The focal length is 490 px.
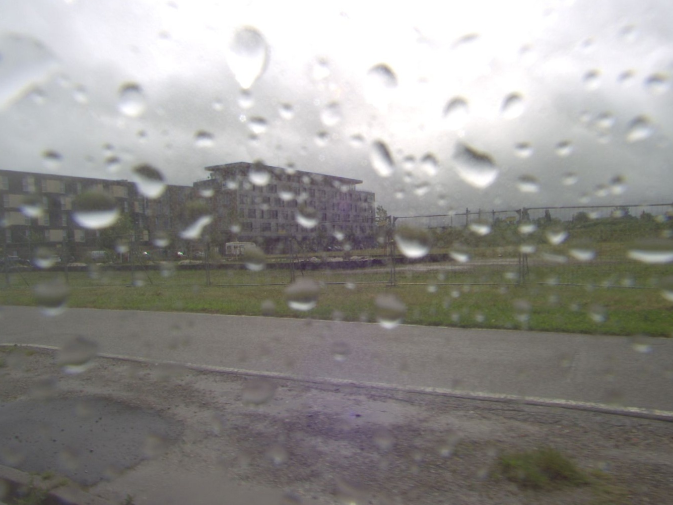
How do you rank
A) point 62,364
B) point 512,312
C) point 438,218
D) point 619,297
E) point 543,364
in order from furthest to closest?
point 438,218
point 619,297
point 512,312
point 62,364
point 543,364

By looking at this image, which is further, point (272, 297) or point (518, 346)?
point (272, 297)

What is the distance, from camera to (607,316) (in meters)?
7.61

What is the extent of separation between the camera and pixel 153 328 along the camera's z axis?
8617 mm

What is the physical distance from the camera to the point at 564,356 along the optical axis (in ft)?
18.2

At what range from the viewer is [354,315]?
8846 millimetres

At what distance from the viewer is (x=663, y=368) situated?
4911 mm

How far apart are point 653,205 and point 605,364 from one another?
7.57m

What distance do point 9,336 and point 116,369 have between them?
12.5 ft

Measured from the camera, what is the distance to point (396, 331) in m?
7.35

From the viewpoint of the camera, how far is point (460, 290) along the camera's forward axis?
11.7 meters

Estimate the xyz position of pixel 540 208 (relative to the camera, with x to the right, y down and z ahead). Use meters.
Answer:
(5.11, -1.06, 12.37)

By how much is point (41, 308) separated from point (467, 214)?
10915 mm

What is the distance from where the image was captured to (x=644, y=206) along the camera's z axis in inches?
441

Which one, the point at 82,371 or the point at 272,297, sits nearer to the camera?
the point at 82,371

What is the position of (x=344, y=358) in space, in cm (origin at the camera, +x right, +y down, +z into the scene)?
(10, 125, 603)

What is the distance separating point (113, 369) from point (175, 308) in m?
4.80

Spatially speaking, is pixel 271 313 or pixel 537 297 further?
pixel 537 297

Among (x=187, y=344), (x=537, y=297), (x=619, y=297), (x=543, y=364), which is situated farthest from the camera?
(x=537, y=297)

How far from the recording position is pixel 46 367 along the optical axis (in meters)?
6.37

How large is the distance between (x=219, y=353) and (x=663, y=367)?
5.21 meters

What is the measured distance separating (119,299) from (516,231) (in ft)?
33.7

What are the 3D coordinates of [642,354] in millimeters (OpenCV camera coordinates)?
(3443, 1097, 5489)
